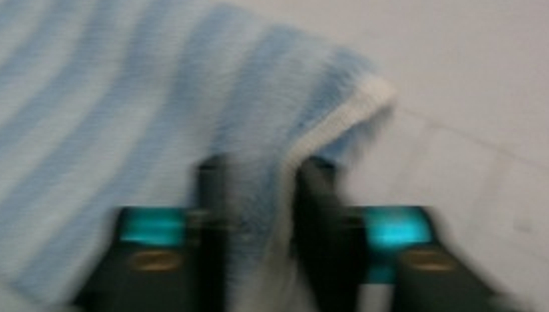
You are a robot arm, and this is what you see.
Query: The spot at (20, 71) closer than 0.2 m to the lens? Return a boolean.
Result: true
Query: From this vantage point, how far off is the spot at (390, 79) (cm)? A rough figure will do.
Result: ~13 cm
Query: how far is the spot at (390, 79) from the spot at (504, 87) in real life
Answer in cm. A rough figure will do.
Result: ~3 cm
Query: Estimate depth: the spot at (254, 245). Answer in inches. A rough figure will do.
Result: ~4 in
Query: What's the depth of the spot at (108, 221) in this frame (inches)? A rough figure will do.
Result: ~4 in
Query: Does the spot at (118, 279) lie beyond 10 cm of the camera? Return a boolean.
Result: false
